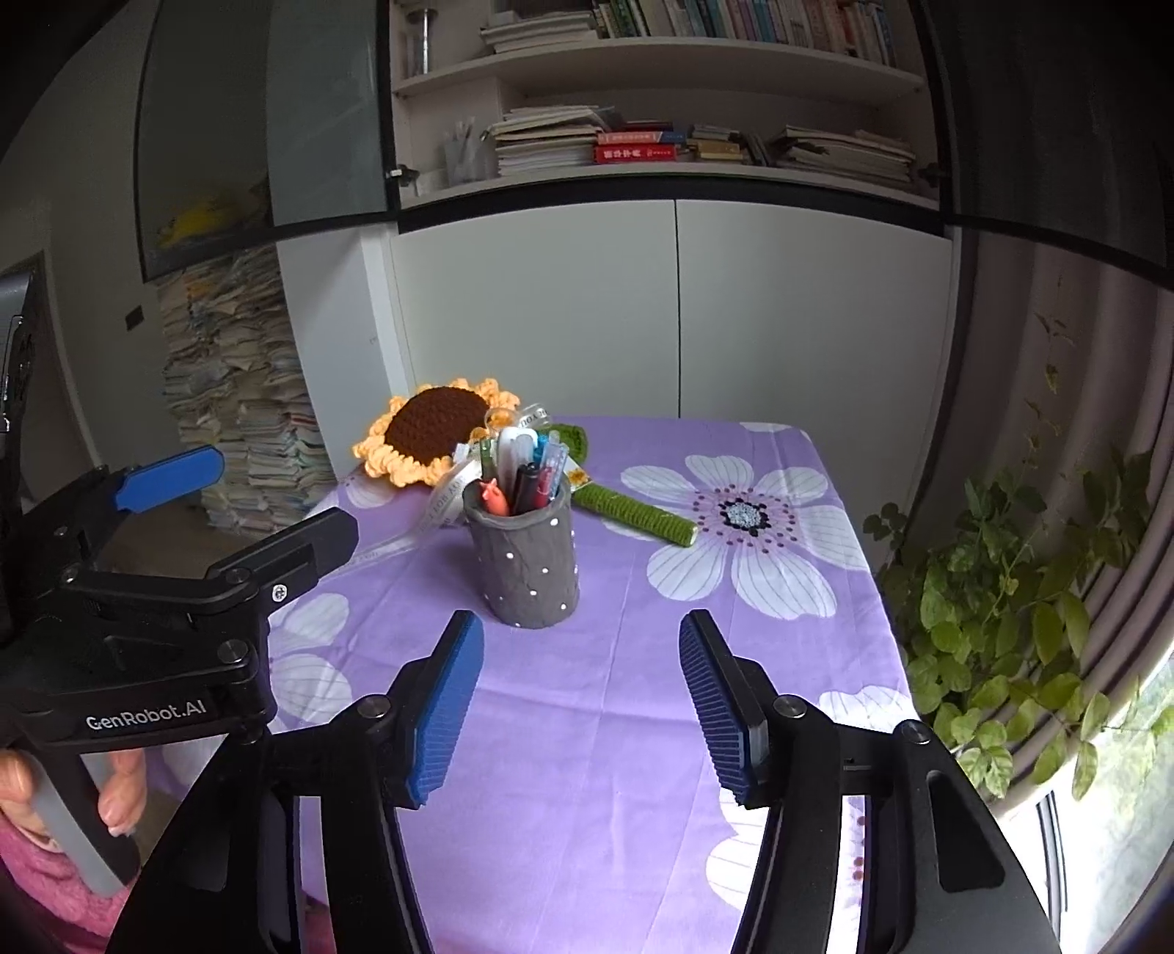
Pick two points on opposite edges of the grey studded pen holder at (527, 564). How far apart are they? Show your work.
Real size ≈ 6.4 cm
Edge pixels: (477, 557), (574, 549)
Apparent size = √((574 − 477)² + (557 − 549)²) = 97 px
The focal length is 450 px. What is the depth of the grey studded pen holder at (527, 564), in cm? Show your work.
Depth = focal length × real size / apparent size = 450 × 6.4 / 97 = 29.7 cm
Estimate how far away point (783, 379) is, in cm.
73.1
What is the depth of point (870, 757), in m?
0.06
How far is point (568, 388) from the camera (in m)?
0.82
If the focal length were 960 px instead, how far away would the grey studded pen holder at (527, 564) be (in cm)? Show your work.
Depth = focal length × real size / apparent size = 960 × 6.4 / 97 = 63.3 cm
